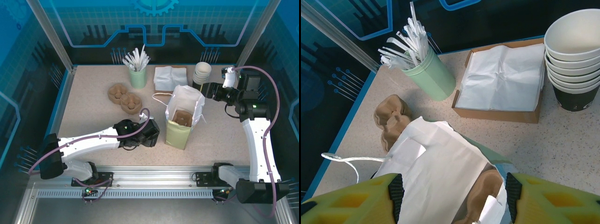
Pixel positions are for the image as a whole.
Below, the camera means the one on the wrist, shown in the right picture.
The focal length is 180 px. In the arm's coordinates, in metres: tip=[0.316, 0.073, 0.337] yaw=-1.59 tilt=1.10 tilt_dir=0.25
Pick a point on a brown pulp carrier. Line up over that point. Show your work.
Brown pulp carrier: at (483, 196)
Where the gripper would land: (534, 217)
Offset right in the image: about -0.083 m
Offset up in the image: about 0.036 m
Image right, in the arm's axes = (cos(yaw), sin(yaw)) = (cos(-1.59), sin(-1.59)) = (-0.019, -1.000)
Image up, in the arm's axes = (-sin(yaw), cos(yaw)) = (1.000, -0.019)
Move = offset right * image right + offset up * image up = -0.083 * (-0.019, -1.000) + 0.036 * (1.000, -0.019) = (0.038, 0.082) m
Goal = tip + move = (0.316, 0.073) + (0.038, 0.082) = (0.354, 0.155) m
Length of the move = sqrt(0.038^2 + 0.082^2) = 0.090 m
Already lined up (within 0.02 m)? 0.090 >= 0.02, so no
